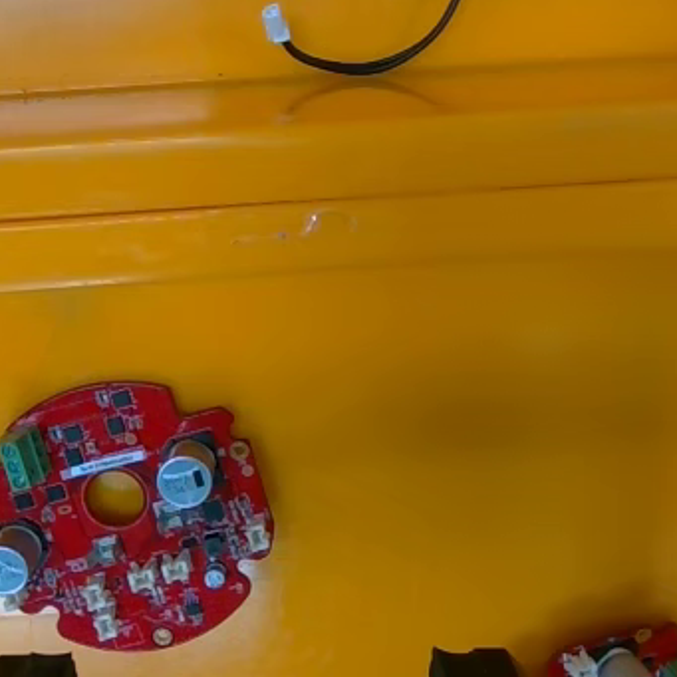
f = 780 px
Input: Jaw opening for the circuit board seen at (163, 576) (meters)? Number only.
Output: 0.074
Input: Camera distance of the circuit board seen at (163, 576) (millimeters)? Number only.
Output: 247
